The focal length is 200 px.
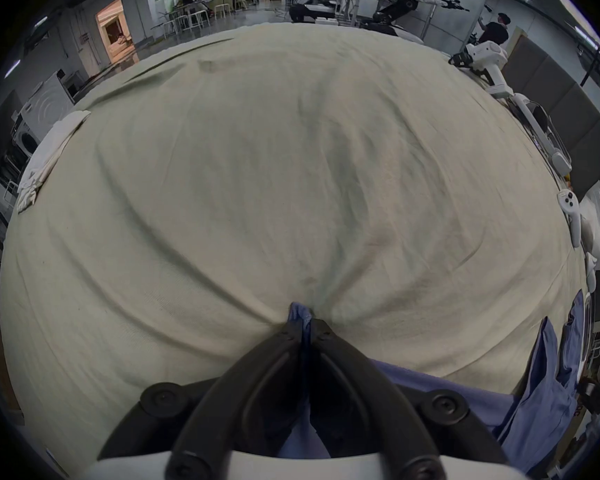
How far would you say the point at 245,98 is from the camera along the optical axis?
15.1 cm

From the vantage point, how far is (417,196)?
0.128m

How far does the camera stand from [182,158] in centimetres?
12.5

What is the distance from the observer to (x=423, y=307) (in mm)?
110

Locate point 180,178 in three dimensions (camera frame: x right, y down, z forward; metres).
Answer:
(-0.085, -0.043, 0.120)

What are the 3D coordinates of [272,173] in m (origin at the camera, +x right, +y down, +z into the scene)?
(-0.019, -0.045, 0.128)

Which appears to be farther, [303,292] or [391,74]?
[391,74]

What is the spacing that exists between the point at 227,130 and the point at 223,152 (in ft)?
0.079

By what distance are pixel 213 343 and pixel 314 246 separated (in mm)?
85

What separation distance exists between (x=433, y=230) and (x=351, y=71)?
21.9 cm

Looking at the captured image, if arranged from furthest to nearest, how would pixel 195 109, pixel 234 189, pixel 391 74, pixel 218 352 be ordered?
pixel 391 74 > pixel 195 109 > pixel 234 189 > pixel 218 352

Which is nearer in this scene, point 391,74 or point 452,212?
point 452,212

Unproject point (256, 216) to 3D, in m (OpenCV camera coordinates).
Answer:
(-0.027, -0.014, 0.118)

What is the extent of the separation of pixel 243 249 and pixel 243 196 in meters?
0.034

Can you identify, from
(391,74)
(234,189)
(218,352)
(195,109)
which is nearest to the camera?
(218,352)

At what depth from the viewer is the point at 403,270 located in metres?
0.111

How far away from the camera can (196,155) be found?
4.98 inches

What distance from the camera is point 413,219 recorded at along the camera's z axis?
121 millimetres

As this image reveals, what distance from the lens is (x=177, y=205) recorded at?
0.114 m

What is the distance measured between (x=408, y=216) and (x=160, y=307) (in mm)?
175

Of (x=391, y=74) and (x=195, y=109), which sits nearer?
(x=195, y=109)

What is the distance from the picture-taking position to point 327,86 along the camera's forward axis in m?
0.163

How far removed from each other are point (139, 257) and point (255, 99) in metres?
0.163
